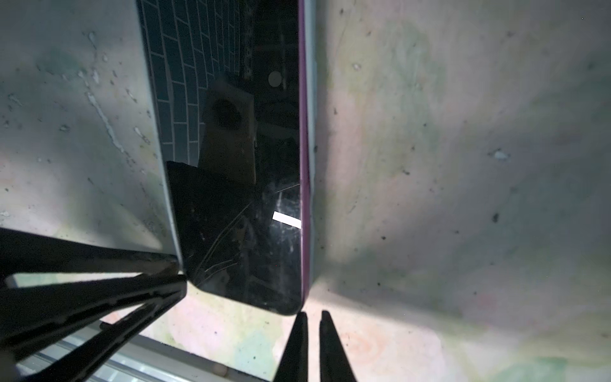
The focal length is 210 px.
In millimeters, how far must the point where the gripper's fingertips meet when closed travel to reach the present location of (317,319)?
28

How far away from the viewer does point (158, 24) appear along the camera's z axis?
0.091m

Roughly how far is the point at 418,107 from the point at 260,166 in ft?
0.223

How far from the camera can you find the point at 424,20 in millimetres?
74

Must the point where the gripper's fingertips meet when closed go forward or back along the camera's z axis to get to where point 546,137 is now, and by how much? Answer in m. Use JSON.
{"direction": "back", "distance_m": 0.020}

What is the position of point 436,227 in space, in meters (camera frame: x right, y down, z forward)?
(0.053, 0.011, 0.091)

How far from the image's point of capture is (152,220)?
0.420 feet

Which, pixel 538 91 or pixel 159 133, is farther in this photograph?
pixel 159 133

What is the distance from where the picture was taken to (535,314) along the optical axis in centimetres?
9.1

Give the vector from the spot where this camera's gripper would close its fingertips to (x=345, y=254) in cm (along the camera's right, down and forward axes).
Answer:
(1.8, -2.6, 1.0)

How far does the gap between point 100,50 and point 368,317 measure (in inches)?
7.20

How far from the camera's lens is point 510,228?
0.085 meters

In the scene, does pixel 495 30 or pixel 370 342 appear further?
pixel 370 342

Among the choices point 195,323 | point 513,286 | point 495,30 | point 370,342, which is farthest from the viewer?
point 195,323

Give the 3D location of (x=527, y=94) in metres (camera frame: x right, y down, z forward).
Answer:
(0.073, -0.034, 0.073)

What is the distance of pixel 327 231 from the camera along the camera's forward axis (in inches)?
4.07

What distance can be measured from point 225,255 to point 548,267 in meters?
0.144

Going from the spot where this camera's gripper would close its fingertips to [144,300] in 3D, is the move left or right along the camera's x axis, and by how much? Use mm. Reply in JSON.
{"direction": "left", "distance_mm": 71}

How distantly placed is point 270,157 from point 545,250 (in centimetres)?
11.6

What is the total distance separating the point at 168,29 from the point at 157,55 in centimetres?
1.2

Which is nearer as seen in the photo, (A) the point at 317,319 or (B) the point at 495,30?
(B) the point at 495,30

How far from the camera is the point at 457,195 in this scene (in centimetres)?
8.6

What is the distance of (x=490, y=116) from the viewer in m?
0.077

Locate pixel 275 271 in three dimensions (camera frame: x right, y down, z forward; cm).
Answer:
(-1.8, 3.4, 11.1)

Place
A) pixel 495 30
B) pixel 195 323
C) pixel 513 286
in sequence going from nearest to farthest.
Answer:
pixel 495 30, pixel 513 286, pixel 195 323

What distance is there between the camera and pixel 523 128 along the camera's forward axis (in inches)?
2.97

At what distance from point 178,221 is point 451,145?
13.5 cm
